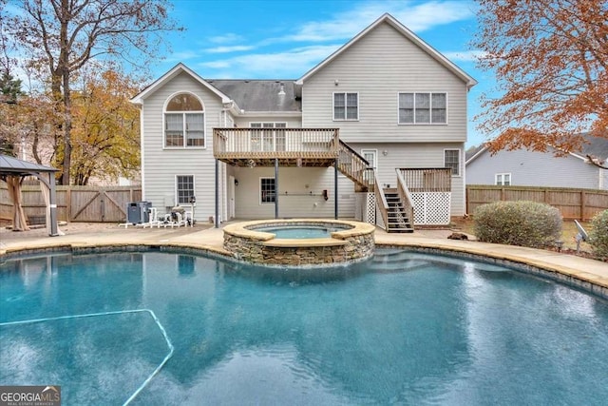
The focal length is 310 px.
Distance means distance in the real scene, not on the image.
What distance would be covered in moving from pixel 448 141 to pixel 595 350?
1228 cm

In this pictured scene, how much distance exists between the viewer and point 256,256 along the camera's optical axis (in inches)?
295

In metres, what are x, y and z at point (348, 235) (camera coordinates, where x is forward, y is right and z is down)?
(7.53, 1.08, 0.79)

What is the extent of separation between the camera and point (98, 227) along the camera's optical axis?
43.9 feet

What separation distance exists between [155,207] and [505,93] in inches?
620

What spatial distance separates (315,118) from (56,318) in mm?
12152

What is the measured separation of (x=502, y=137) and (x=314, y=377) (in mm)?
13070

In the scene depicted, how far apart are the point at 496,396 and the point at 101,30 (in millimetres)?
22287

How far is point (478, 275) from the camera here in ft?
22.0

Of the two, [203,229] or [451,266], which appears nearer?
[451,266]

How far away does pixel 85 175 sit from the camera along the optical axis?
811 inches

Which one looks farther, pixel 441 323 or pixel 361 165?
pixel 361 165

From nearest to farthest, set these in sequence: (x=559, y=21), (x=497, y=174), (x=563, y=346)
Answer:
(x=563, y=346) < (x=559, y=21) < (x=497, y=174)

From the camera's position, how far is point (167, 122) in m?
13.9

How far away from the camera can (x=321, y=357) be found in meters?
3.67

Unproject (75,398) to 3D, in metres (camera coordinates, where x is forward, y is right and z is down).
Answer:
(2.92, -2.16, 1.85)

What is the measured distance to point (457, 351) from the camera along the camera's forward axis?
374 centimetres

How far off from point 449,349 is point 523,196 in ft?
50.6

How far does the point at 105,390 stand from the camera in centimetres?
306

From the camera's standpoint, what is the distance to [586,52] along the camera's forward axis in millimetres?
10961

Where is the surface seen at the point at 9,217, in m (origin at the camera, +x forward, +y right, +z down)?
(15.16, -14.47, 0.70)

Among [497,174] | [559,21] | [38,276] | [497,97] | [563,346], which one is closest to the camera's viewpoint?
[563,346]

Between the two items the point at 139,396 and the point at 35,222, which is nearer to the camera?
the point at 139,396
